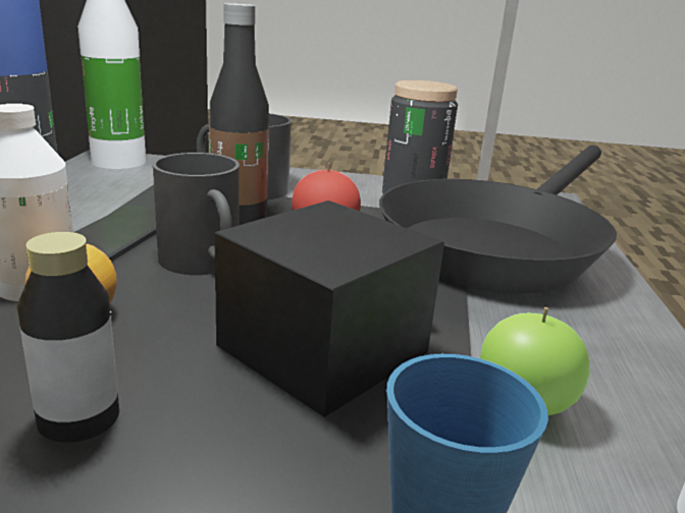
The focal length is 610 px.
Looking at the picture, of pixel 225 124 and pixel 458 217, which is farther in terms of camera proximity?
pixel 458 217

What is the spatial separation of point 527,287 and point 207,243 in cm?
29.7

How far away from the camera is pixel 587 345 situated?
50.6 centimetres

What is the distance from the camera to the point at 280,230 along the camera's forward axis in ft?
1.419

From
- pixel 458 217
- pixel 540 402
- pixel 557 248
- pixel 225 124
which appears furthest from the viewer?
pixel 458 217

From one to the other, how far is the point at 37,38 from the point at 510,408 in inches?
22.90

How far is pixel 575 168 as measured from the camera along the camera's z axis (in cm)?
78.7

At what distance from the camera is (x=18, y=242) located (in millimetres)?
478

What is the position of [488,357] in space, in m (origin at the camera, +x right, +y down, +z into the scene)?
(0.096, 0.066, 0.405)

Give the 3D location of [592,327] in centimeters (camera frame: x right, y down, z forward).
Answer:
(21.5, 6.1, 53.5)

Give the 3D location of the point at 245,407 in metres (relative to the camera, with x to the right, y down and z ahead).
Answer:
(-0.063, 0.098, 0.396)

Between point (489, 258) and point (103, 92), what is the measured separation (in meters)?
0.570

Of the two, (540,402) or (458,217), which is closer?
(540,402)

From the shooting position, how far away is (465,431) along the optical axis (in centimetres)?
32.7

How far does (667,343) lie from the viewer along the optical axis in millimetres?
519

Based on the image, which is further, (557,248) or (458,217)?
(458,217)

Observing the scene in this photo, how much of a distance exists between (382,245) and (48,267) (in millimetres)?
209

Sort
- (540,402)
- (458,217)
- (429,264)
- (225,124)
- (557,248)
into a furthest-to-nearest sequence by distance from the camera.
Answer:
(458,217), (557,248), (225,124), (429,264), (540,402)

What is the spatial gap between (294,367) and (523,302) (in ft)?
0.856

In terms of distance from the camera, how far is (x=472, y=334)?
1.670 ft

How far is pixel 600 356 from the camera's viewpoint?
492 mm

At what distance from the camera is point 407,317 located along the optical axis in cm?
43.0

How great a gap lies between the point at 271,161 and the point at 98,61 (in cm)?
27.6
